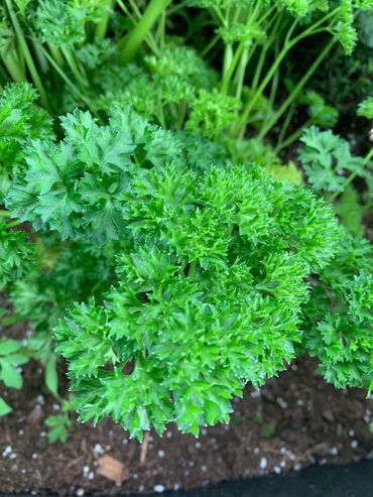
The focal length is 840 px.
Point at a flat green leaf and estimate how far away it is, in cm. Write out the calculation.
Location: (51, 375)
Endpoints: (51, 355), (55, 396)
Span in the image = sqrt((55 - 51)^2 + (396 - 355)^2) = 41 px
Actual span: about 2.3 cm
Depth = focal length * actual span / span in the image = 840 * 2.3 / 41 = 47.1 cm
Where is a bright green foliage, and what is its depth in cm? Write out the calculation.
Location: (197, 297)
Endpoints: (96, 420), (285, 187)
Span in the image = sqrt((285 - 96)^2 + (420 - 187)^2) = 300 px
Actual span: about 12.3 cm
Depth = focal length * actual span / span in the image = 840 * 12.3 / 300 = 34.4 cm
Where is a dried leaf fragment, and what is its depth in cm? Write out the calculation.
Location: (112, 469)
Endpoints: (99, 461), (128, 478)
Span in the image = sqrt((128 - 99)^2 + (478 - 461)^2) = 34 px
Actual span: about 1.9 cm
Depth = focal length * actual span / span in the image = 840 * 1.9 / 34 = 46.9 cm
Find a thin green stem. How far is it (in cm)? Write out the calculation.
Location: (277, 64)
Endpoints: (236, 132), (337, 8)
Span in the image = sqrt((337 - 236)^2 + (132 - 8)^2) = 160 px
Actual span: about 8.6 cm
Depth = focal length * actual span / span in the image = 840 * 8.6 / 160 = 45.1 cm
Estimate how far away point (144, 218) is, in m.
0.350
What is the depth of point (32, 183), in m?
0.347
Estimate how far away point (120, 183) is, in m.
0.358
